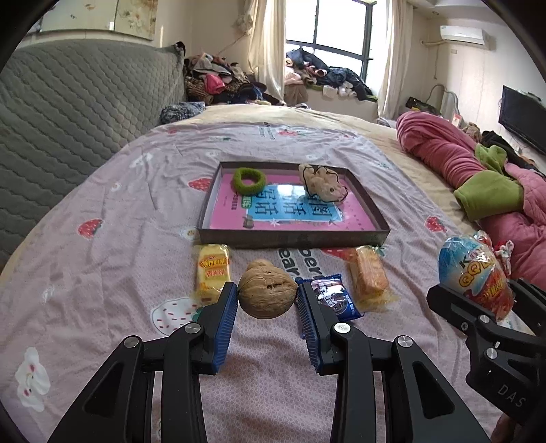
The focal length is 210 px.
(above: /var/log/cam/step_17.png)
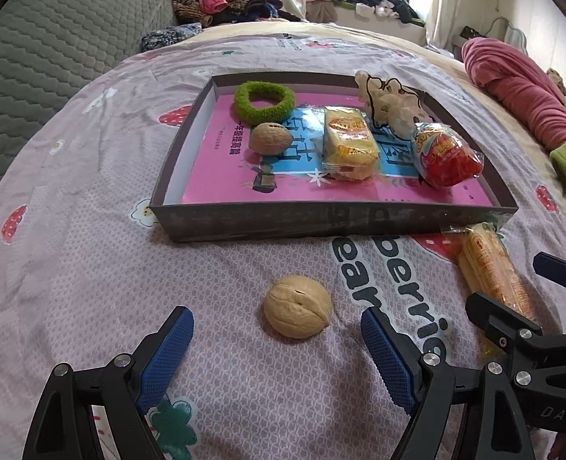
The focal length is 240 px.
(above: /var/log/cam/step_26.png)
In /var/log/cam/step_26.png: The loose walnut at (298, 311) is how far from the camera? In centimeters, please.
11.0
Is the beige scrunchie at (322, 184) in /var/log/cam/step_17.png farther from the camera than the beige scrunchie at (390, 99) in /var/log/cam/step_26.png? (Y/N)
Y
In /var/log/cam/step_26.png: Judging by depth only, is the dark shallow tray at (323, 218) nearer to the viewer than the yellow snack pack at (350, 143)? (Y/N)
Y
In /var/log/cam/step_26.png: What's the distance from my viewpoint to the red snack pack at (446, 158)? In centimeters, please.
15.8
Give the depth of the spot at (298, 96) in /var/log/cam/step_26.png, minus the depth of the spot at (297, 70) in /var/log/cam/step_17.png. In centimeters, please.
-184.3
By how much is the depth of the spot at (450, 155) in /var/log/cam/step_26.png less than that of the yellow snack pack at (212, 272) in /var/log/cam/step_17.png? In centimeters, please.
8.0
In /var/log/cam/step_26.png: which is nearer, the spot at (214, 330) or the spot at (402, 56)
spot at (214, 330)
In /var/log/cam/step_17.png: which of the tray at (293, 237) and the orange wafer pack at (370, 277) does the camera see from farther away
tray
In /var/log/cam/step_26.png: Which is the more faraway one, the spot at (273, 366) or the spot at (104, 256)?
spot at (104, 256)
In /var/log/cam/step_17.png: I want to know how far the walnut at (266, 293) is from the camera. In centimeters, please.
11.0
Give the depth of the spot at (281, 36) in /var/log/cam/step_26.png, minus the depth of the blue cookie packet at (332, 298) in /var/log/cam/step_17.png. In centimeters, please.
33.3
